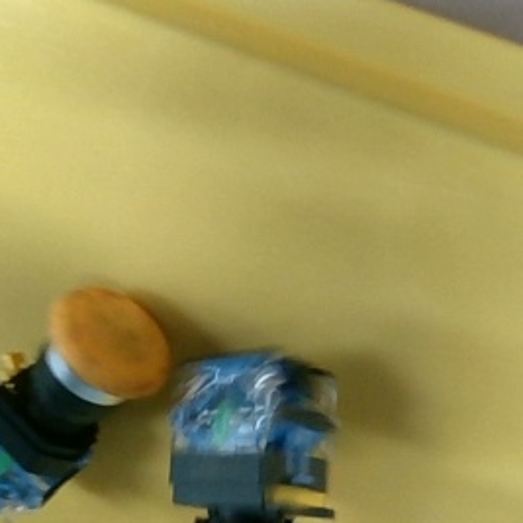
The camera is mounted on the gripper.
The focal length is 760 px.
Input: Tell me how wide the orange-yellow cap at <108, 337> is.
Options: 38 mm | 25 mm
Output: 38 mm
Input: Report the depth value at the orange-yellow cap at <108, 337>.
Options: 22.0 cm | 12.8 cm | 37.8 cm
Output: 22.0 cm
